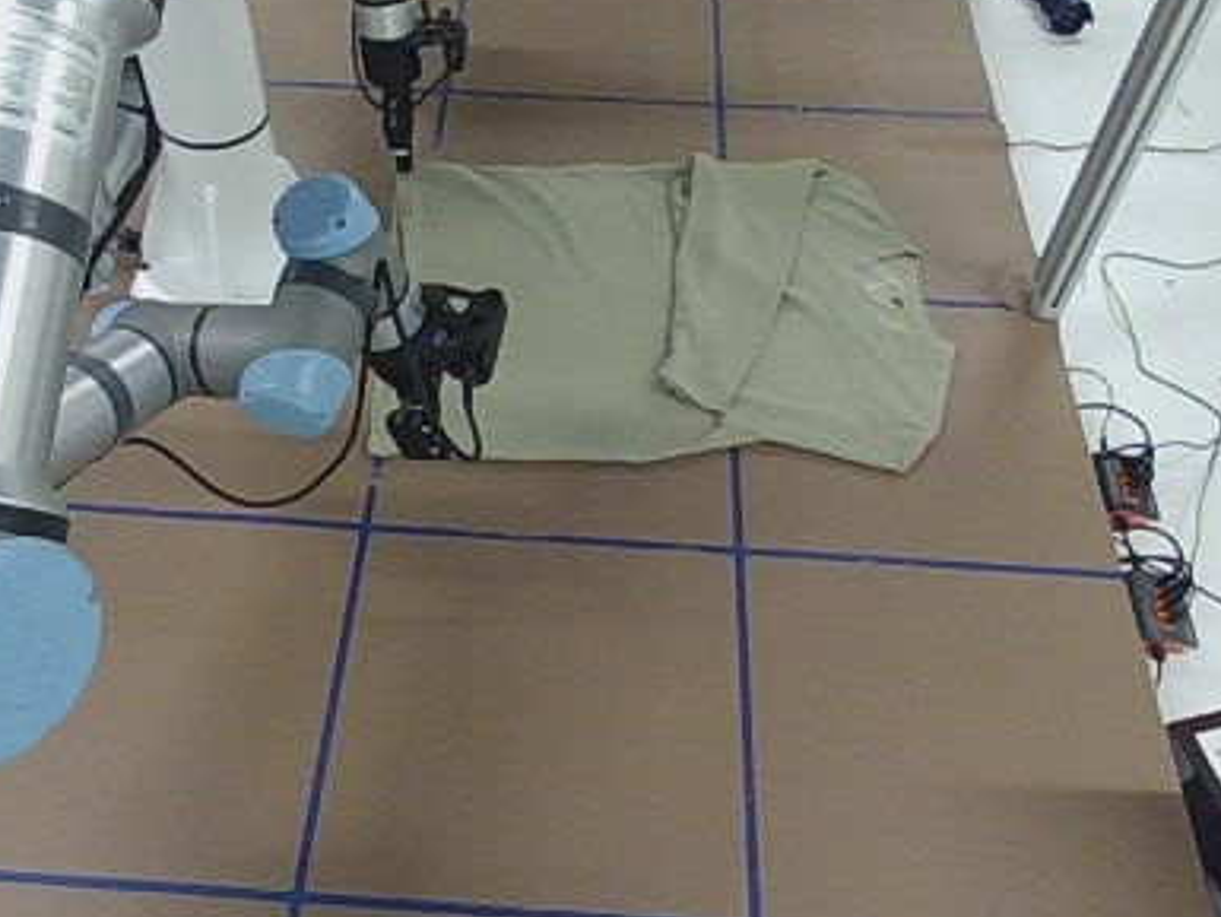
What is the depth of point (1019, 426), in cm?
134.3
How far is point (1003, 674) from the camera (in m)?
1.155
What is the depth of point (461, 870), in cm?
103.7
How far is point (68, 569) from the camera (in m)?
0.588
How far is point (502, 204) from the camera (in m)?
1.558
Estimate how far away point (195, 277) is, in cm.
145.0
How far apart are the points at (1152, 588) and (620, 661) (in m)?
0.617
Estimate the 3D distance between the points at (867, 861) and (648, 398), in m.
0.585
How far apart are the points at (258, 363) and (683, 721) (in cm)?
52.5
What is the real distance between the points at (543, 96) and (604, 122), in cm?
10.1
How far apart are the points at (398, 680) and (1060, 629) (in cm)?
66.9
